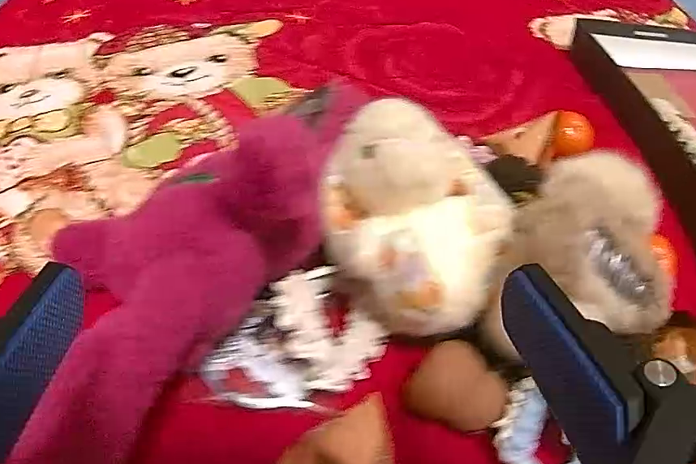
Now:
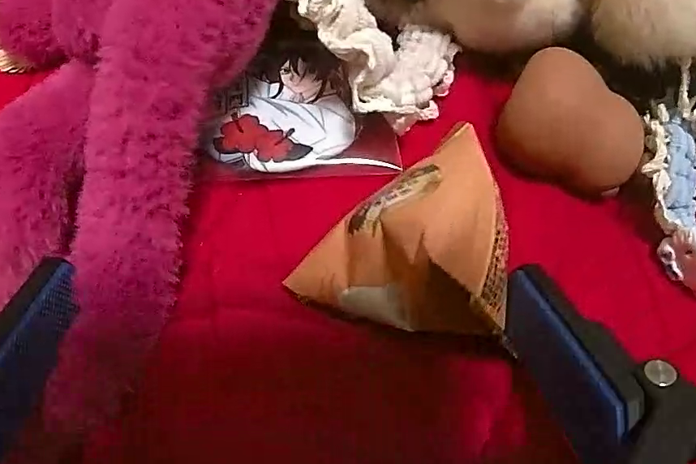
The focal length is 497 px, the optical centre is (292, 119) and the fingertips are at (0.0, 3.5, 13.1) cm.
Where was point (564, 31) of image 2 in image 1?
[464, 329]
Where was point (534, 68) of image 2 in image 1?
[436, 354]
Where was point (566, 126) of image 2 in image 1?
[448, 396]
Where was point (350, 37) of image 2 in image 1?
[306, 346]
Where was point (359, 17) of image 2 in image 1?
[315, 333]
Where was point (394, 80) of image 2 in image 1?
[333, 369]
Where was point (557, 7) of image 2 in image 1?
[459, 318]
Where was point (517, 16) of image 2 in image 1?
[426, 327]
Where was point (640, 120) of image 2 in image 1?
[504, 393]
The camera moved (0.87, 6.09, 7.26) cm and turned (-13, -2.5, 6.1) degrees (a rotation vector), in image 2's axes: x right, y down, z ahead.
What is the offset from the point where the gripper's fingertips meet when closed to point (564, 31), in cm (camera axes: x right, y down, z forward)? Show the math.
Same point in image 1: (464, 329)
Lens distortion: too large to triangulate
Estimated depth ≈ 12.2 cm
Right of the camera ≈ 7.6 cm
Down from the camera ≈ -2.5 cm
From the fingertips = (right, down, depth) − fingertips = (7.6, -2.5, 12.2) − (0.0, 3.5, 13.1) = (7.6, -6.0, -0.9) cm
Between the fingers? no
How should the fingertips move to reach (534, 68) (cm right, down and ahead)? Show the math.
Same point in image 1: (436, 354)
Lens distortion: too large to triangulate
Estimated depth ≈ 11.7 cm
Right of the camera ≈ 6.2 cm
Down from the camera ≈ -1.3 cm
From the fingertips = (right, down, depth) − fingertips = (6.2, -1.3, 11.7) − (0.0, 3.5, 13.1) = (6.2, -4.8, -1.4) cm
Between the fingers? no
